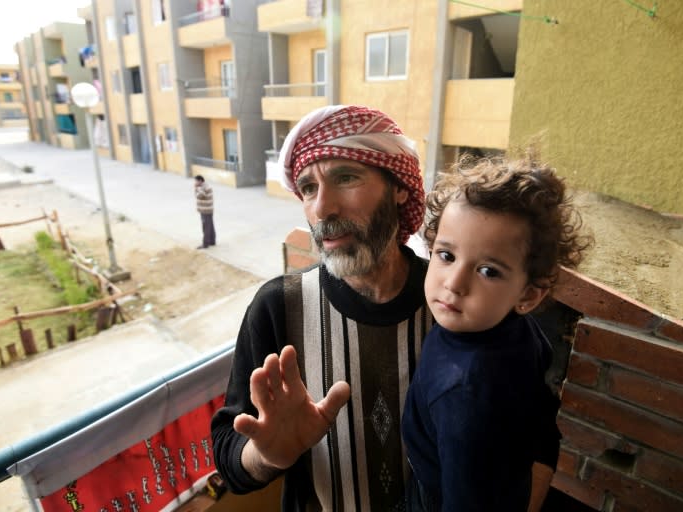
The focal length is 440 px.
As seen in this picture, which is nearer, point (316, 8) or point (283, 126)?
point (316, 8)

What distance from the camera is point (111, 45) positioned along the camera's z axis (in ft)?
82.4

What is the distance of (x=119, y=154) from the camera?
27529 mm

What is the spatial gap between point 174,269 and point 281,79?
1000cm

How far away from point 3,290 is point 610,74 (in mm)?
11610

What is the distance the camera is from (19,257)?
1160 centimetres

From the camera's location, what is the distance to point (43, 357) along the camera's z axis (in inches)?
249

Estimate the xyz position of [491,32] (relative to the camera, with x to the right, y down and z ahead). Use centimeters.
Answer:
(376, -560, 1088)

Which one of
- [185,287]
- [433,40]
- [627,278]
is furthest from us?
[433,40]

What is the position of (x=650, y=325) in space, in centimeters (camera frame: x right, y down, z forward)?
(86, 19, 120)

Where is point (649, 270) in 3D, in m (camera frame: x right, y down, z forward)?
(1.16, 0.05, 1.63)

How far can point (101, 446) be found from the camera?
5.46ft

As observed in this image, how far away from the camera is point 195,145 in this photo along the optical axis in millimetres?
21143

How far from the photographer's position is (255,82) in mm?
18709

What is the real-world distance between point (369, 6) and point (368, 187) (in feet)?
41.3

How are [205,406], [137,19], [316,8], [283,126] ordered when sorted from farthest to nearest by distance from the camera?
[137,19] → [283,126] → [316,8] → [205,406]

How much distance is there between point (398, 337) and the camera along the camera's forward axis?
138 centimetres

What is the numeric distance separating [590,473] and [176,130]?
23.4 m

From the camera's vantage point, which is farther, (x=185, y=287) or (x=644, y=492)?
(x=185, y=287)

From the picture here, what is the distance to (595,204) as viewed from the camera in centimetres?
243

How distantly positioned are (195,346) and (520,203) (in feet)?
20.1

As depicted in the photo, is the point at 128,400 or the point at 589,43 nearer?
the point at 128,400

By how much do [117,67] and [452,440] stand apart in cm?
2982
